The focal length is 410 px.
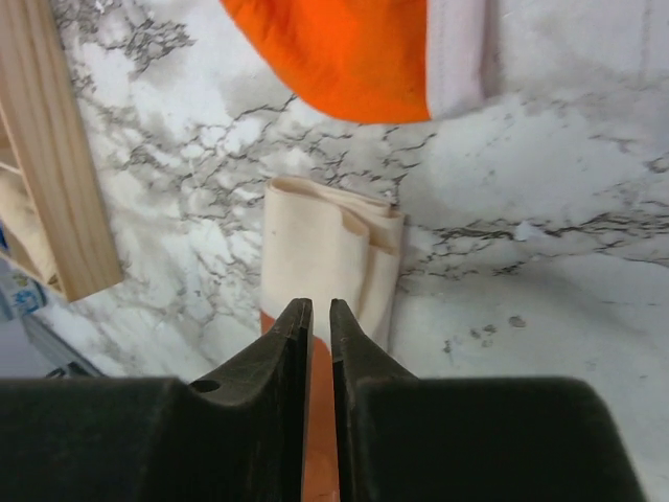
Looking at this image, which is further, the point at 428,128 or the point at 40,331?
the point at 40,331

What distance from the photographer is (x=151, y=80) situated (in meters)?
0.247

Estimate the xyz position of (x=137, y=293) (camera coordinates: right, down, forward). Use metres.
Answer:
(-0.183, 0.036, 0.372)

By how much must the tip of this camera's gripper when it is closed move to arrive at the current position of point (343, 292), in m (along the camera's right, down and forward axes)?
(0.008, -0.002, 0.043)

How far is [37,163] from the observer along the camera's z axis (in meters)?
0.301

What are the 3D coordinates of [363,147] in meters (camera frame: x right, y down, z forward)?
(0.011, -0.045, 0.174)

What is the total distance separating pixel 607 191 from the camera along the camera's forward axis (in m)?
0.126

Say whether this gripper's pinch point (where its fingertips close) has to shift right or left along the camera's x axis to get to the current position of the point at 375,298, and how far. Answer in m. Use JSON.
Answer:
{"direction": "right", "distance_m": 0.023}

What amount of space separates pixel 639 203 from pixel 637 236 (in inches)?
0.42

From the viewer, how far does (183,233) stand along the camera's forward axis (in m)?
0.287

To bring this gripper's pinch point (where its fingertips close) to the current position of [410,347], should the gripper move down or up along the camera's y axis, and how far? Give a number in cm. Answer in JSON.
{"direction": "down", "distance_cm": 2.6}

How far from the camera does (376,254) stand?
0.176 m

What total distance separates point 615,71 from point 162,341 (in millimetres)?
380

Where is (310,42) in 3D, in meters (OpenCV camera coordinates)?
(-0.011, -0.085, 0.164)

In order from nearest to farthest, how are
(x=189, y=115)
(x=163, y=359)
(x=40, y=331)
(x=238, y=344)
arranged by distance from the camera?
(x=189, y=115) → (x=238, y=344) → (x=163, y=359) → (x=40, y=331)

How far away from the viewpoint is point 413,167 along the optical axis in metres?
0.163

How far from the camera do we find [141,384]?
1.32 inches

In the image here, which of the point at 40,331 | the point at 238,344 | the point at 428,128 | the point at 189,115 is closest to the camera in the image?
the point at 428,128

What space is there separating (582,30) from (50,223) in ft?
1.182

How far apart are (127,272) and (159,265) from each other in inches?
2.61

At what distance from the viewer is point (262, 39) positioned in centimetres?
16.6

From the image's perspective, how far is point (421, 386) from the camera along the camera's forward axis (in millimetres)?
32

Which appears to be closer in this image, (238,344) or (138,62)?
(138,62)

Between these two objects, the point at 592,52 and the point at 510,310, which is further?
the point at 510,310

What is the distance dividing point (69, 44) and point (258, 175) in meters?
0.198

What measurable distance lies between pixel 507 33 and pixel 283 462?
13.6cm

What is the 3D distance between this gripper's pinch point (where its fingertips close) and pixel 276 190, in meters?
0.068
